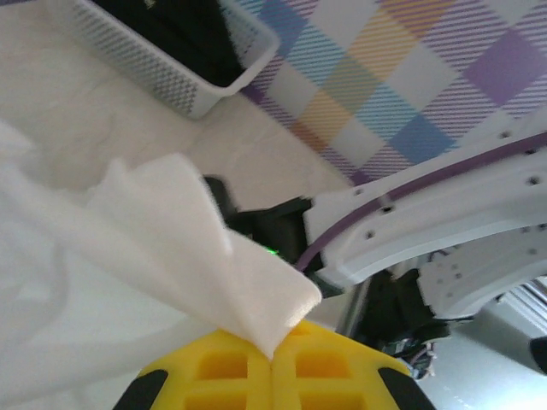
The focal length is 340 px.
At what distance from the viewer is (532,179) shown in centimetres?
18.5

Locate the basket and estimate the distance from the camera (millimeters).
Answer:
(163, 81), 509 millimeters

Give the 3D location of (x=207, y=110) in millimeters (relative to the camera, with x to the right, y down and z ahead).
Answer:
(-100, -155, 544)

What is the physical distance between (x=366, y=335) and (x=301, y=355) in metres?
0.471

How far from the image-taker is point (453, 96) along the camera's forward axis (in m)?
0.571

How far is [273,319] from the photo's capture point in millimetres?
80

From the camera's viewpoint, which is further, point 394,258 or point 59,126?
point 59,126

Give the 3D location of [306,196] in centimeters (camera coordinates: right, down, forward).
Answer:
(6.7, -1.8, 60.0)

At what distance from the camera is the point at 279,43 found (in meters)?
0.628

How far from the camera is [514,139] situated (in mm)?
193

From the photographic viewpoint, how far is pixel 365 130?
2.217ft

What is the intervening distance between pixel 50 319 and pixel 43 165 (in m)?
0.238

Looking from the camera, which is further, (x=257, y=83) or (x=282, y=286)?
(x=257, y=83)

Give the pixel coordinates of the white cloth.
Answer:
[180, 231]

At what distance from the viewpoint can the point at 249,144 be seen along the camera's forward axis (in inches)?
23.67

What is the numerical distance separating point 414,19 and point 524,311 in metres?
0.643

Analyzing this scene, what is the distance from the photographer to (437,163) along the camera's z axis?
0.706 feet

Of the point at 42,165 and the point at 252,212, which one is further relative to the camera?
the point at 42,165

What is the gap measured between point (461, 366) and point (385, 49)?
1.813 feet
